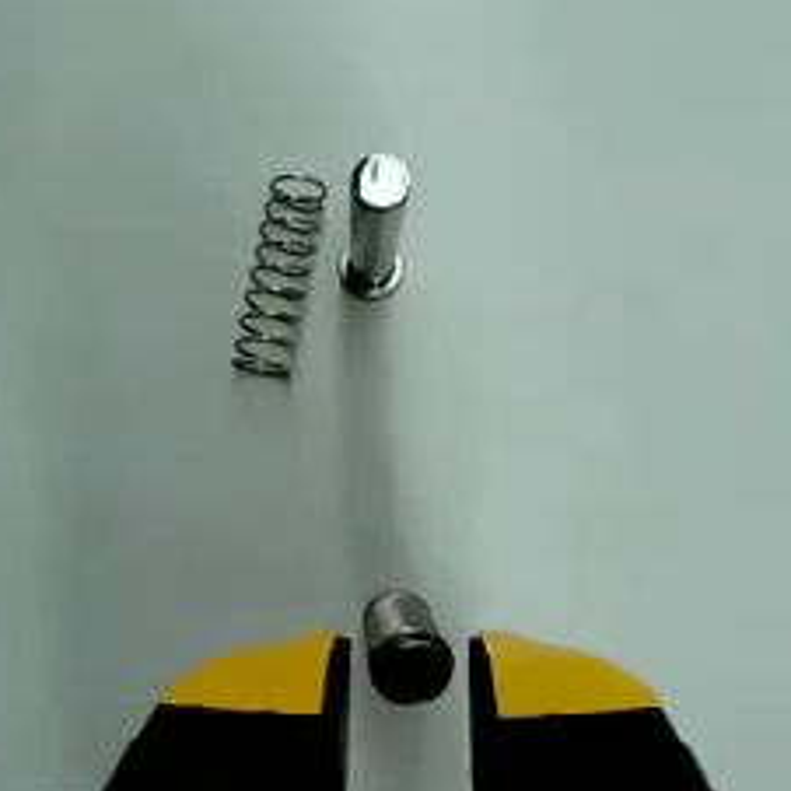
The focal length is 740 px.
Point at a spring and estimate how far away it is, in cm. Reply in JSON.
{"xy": [271, 320], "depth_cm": 18.6}
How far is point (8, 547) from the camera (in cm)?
16.3
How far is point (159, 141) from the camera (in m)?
0.197
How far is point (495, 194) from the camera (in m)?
0.202
